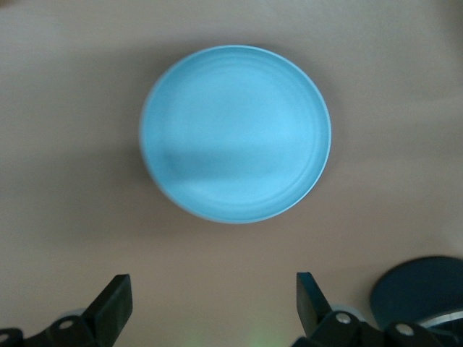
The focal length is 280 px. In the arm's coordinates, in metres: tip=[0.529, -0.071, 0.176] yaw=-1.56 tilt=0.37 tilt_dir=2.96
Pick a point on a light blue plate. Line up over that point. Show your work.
Light blue plate: pixel (236, 163)
Spot straight below the gripper: (233, 153)
Gap right in the picture ≈ 0.003 m
Gap up in the picture ≈ -0.011 m
Picture right, in the arm's axes = (cos(yaw), sin(yaw)) = (cos(-1.56), sin(-1.56)) = (0.011, -1.000)
Picture up, in the arm's axes = (-sin(yaw), cos(yaw)) = (1.000, 0.011)
Move = gap right × picture right + gap up × picture up = 0.003 × (0.011, -1.000) + (-0.011) × (1.000, 0.011) = (-0.011, -0.003) m
New position = tip + move = (0.529, -0.071) + (-0.011, -0.003) = (0.518, -0.074) m
Distance to move = √((-0.011)² + (-0.003)²) = 0.011 m
Lined up before the move (within 0.02 m)? 0.011 < 0.02, so yes
